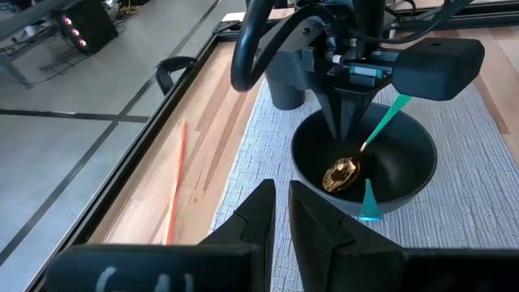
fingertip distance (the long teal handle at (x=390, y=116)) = 0.267 m
